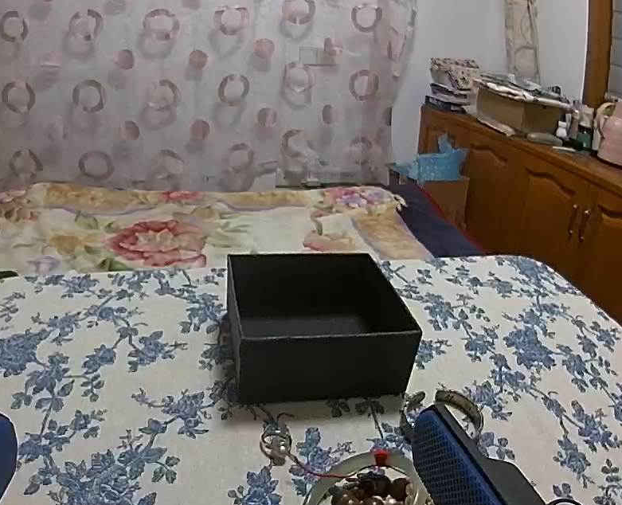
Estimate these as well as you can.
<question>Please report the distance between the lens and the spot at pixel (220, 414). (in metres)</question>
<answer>It's roughly 0.319 metres from the lens.</answer>
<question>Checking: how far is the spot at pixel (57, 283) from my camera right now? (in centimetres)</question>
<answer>Approximately 45.0 centimetres.</answer>
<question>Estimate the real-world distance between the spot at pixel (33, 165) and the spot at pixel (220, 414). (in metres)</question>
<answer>roughly 2.066 metres</answer>
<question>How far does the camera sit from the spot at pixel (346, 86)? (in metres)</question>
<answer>Close to 2.237 metres.</answer>
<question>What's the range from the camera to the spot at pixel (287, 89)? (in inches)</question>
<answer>About 85.9 inches from the camera.</answer>
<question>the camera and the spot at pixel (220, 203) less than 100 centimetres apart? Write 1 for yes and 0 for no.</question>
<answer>0</answer>
